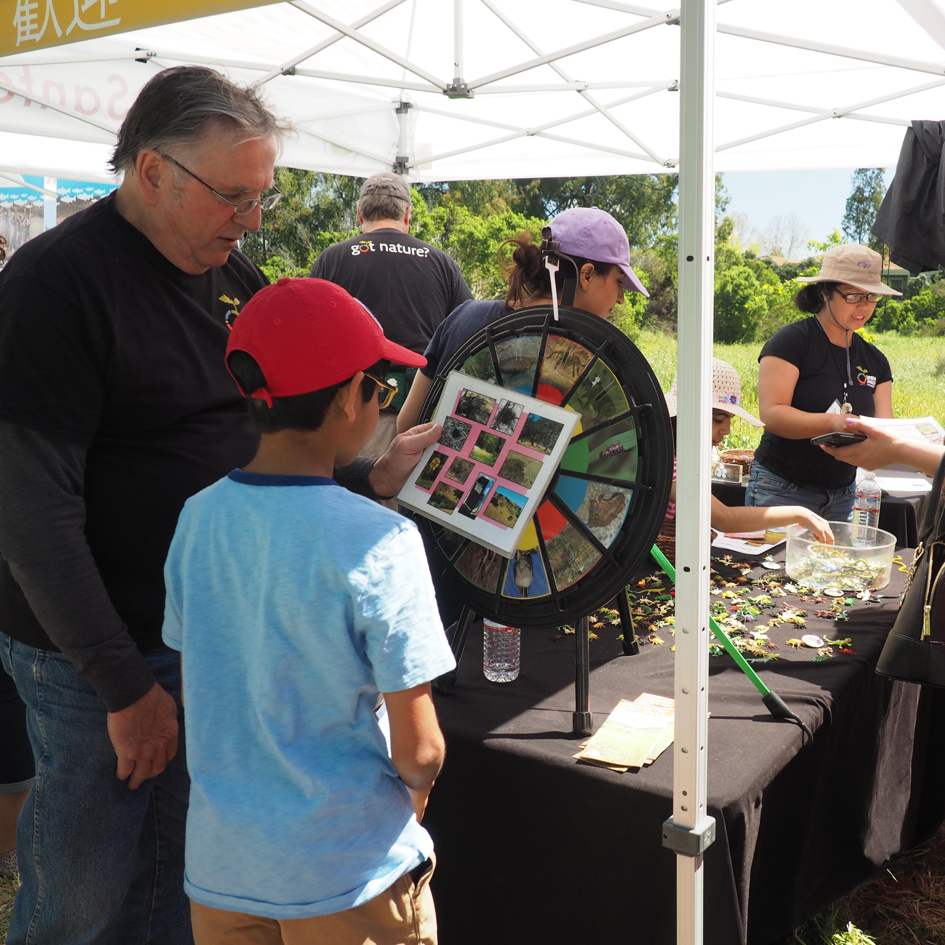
<question>Compared to 30 centimetres, is the red baseball cap at pixel [310, 337] wider? (yes/no)</question>
<answer>No.</answer>
<question>Can you estimate how far the clear plastic bowl at pixel [841, 557] is from the sun hat with cord at pixel [852, 268]? No need to be exact. Don't use digits.</question>
<answer>One hundred one centimetres.</answer>
<question>In the real world which is larger: the red baseball cap at pixel [310, 337] or the man's eyeglasses at pixel [237, 204]?</question>
<answer>The red baseball cap.</answer>
<question>How much length does the clear plastic bowl at pixel [841, 557] have? No need to be exact. Don't use digits.</question>
<answer>Twenty-two centimetres.</answer>
<question>Depth estimate for the man's eyeglasses at pixel [237, 204], please. No need to be exact. Don't use digits.</question>
<answer>One hundred eighty-five centimetres.</answer>
<question>Could you figure out which of the clear plastic bowl at pixel [841, 557] and the sun hat with cord at pixel [852, 268] is farther away?</question>
<answer>The sun hat with cord.</answer>
